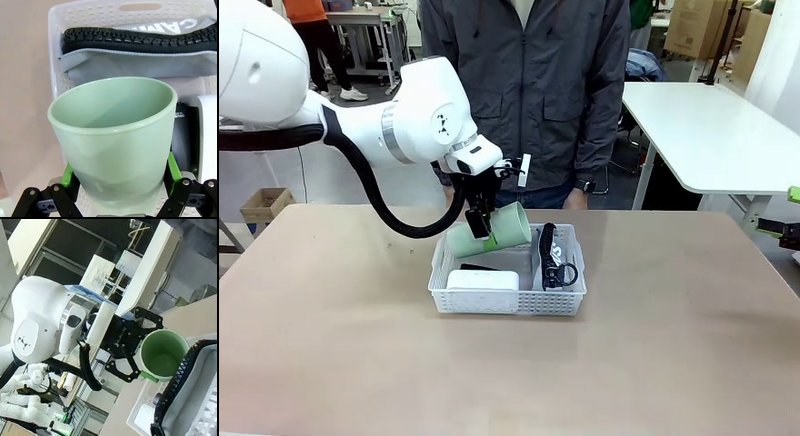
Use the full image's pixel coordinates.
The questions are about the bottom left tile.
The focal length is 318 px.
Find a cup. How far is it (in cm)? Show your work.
Position in the image: (161, 353)
Edges: (149, 377), (172, 331)
Span in the image = √((172 - 149)² + (377 - 331)²) = 51 px
Physical span ≈ 9.7 cm
Depth = focal length · physical span / span in the image = 318 · 9.7 / 51 = 60.5 cm
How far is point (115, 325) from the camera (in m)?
0.581
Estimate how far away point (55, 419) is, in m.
2.444
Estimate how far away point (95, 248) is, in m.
5.167
